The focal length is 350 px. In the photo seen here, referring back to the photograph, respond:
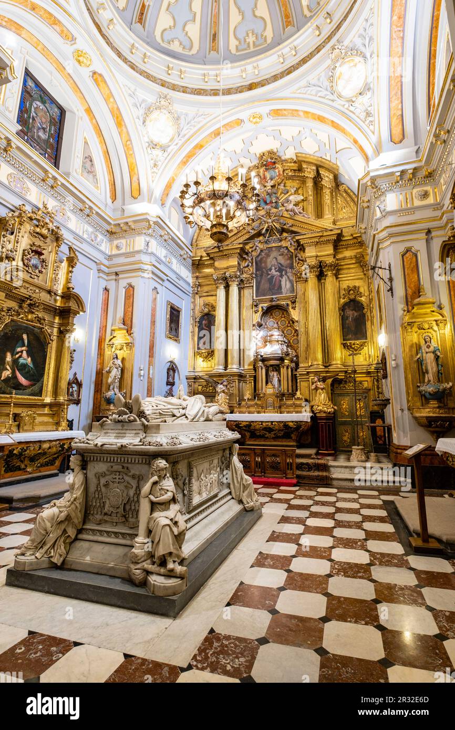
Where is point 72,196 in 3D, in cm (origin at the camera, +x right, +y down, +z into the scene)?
(-383, -418, 865)

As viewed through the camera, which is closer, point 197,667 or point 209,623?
point 197,667

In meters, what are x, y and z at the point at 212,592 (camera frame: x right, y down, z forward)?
(-0.11, 1.66, 2.54)

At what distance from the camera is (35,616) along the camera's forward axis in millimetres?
2186

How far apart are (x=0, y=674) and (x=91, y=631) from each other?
18.5 inches

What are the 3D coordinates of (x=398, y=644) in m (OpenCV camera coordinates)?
(0.96, 1.57, 1.96)

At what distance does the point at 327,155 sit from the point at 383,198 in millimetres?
4858

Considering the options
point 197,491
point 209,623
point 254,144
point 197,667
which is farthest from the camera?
point 254,144

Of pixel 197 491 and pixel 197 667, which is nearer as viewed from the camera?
pixel 197 667

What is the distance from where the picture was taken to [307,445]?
33.8ft

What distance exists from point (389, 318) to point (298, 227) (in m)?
6.15

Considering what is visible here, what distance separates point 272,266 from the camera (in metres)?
12.6

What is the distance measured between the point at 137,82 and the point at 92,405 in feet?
28.7

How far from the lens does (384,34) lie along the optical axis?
7.37 meters

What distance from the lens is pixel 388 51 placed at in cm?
751

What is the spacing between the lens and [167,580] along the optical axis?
2.34 m

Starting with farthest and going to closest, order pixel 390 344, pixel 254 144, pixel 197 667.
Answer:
pixel 254 144 > pixel 390 344 > pixel 197 667

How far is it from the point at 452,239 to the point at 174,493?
229 inches

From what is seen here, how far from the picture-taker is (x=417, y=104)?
24.5 feet

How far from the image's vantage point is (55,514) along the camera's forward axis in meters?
2.78

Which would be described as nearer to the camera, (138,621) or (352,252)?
(138,621)

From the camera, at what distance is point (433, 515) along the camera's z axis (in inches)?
165

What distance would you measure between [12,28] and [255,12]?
19.8ft
